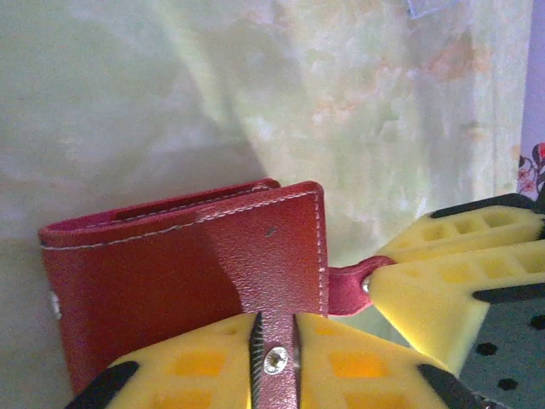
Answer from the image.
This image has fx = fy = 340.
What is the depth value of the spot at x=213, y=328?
approx. 7.9 cm

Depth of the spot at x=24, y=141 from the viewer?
approx. 7.1 cm

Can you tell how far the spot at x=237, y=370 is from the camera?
approx. 6.2 cm

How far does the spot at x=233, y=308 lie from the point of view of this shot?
approx. 9.0 cm

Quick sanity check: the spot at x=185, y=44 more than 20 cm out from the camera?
no

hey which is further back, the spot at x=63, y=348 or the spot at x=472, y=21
the spot at x=472, y=21

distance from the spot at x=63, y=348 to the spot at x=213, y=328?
approx. 3.6 cm

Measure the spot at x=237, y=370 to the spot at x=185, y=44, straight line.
approx. 8.5 cm

